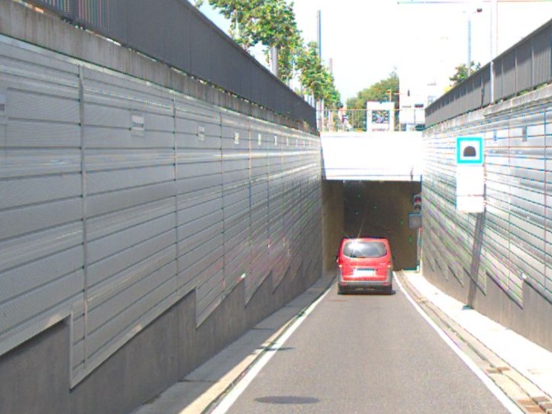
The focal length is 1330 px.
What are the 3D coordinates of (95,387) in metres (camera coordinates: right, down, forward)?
(-1.38, 1.32, 10.33)

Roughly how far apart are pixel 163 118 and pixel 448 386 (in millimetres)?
4268

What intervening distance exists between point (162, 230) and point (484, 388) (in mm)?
3997

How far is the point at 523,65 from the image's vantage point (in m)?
24.4

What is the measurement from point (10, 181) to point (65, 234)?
145cm

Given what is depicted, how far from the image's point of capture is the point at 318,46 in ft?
261

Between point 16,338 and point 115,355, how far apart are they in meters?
3.32

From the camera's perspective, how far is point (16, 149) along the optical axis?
8.10 meters

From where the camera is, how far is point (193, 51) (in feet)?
60.8

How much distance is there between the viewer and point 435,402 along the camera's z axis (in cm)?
1350

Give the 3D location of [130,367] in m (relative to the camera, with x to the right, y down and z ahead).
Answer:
(-1.29, 1.36, 11.96)

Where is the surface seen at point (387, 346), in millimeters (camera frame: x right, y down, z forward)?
(1747, 2091, 20736)

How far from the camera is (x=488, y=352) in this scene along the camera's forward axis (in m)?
19.5

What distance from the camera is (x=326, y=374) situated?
16.3m

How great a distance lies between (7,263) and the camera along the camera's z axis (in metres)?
7.82

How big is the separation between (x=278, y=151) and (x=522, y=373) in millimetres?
17455

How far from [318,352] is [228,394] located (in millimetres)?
5860

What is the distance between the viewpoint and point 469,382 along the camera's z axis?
15271 mm
